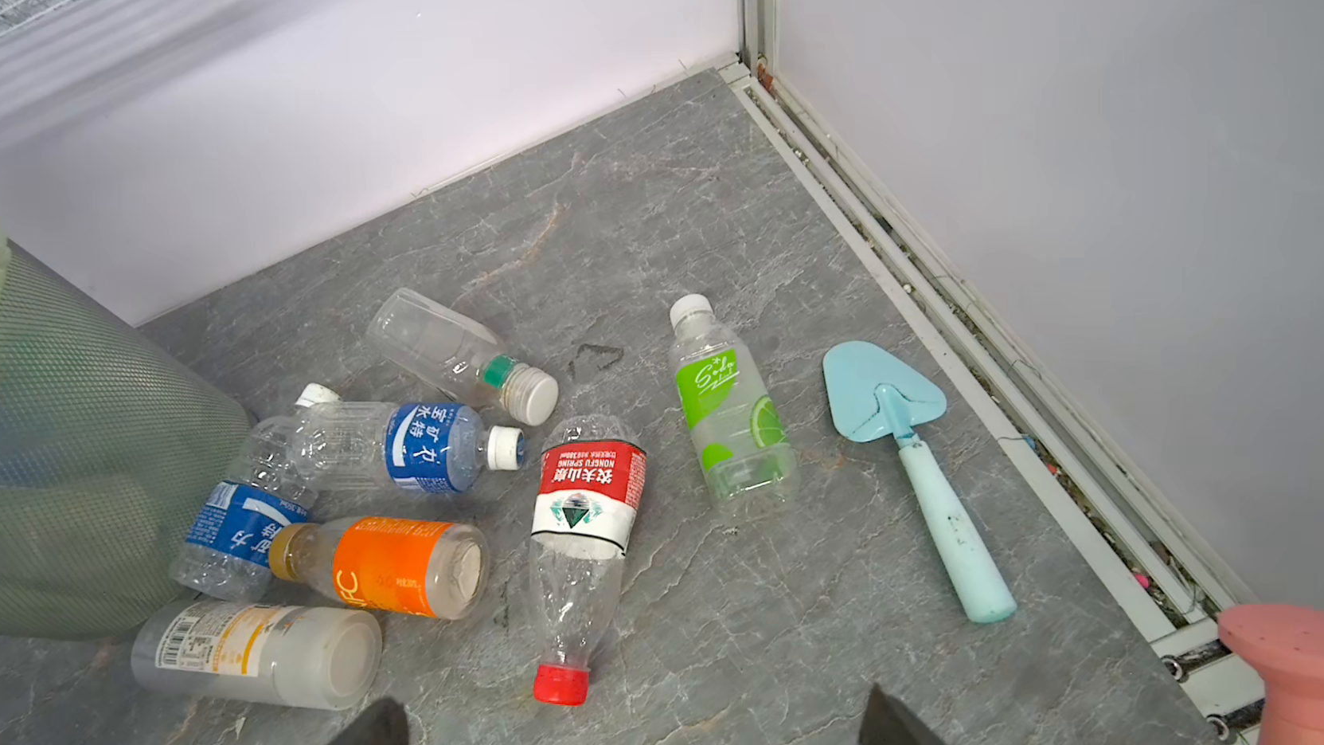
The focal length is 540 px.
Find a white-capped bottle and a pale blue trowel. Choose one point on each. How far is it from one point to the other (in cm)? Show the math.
White-capped bottle: pixel (427, 337), depth ≈ 42.1 cm
Pale blue trowel: pixel (883, 397), depth ≈ 35.5 cm
Offset in the image plane ≈ 33.1 cm
Depth offset = 42.1 - 35.5 = 6.6 cm
Distance = √(offset in the image plane² + depth offset²) = √(33.1² + 6.6²) = 33.8 cm
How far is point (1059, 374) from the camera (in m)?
0.405
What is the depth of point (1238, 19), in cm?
23.8
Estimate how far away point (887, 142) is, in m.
0.495
